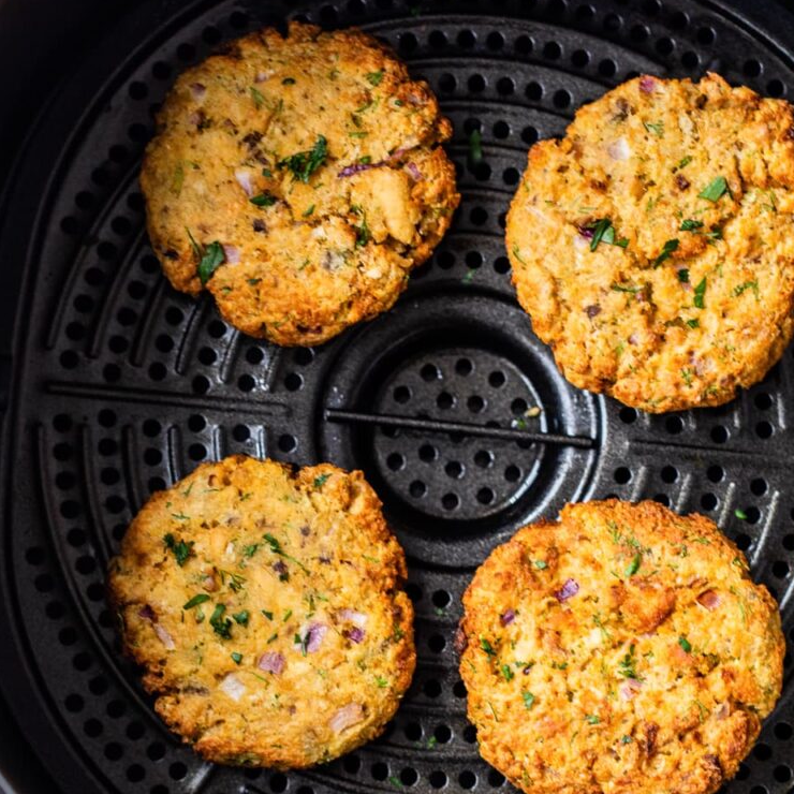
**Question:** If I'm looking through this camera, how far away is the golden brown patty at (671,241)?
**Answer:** 471mm

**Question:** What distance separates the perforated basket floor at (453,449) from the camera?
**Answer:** 485mm

